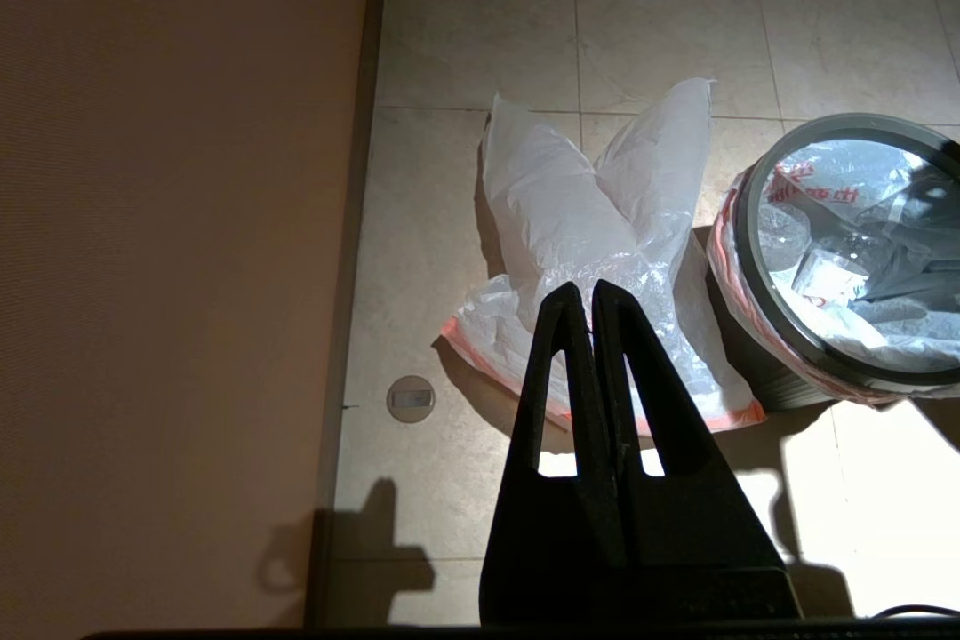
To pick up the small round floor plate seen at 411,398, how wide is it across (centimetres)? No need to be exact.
6 centimetres.

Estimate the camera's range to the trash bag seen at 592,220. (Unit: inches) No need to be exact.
24 inches.

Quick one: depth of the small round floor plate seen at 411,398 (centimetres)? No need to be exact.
76 centimetres.

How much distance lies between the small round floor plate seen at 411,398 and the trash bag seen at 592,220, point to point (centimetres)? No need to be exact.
34 centimetres.

